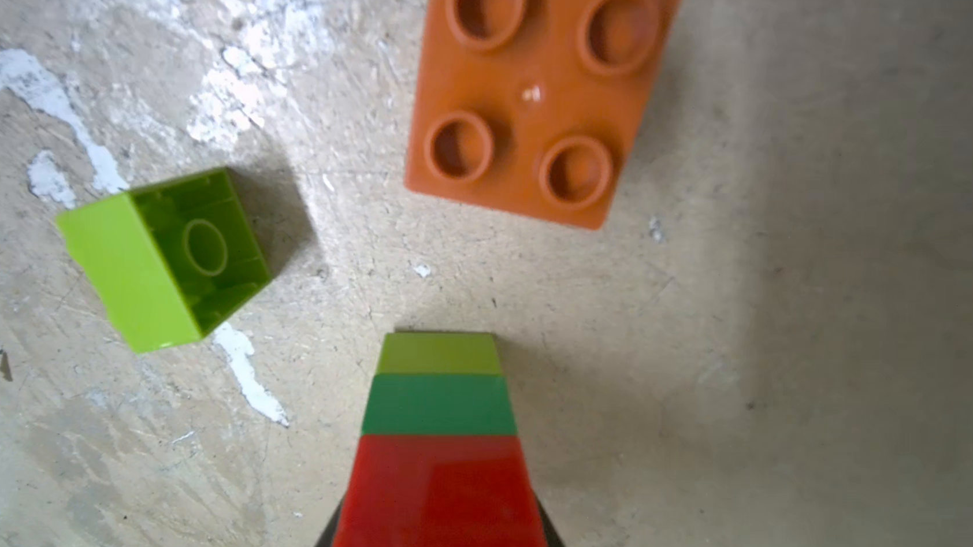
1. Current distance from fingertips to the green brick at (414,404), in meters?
0.028 m.
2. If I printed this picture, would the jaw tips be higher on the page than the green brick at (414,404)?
No.
